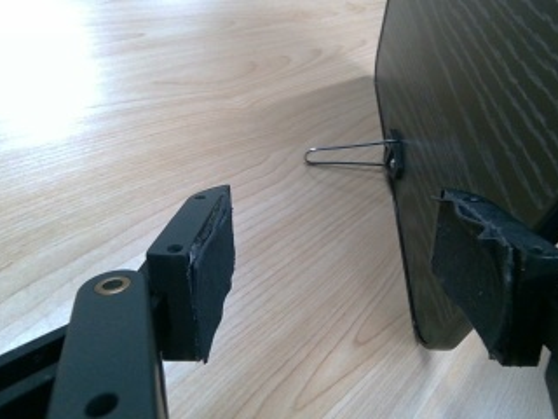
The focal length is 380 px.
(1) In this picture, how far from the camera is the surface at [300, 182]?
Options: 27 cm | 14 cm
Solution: 27 cm
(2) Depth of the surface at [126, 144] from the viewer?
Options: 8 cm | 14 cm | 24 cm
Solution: 24 cm
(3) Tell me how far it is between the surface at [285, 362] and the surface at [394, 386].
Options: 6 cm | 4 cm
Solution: 6 cm
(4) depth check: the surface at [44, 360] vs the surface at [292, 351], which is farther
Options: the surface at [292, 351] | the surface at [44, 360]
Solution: the surface at [292, 351]
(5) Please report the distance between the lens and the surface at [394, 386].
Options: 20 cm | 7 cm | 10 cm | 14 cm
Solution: 20 cm
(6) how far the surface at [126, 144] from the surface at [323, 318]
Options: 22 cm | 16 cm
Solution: 16 cm
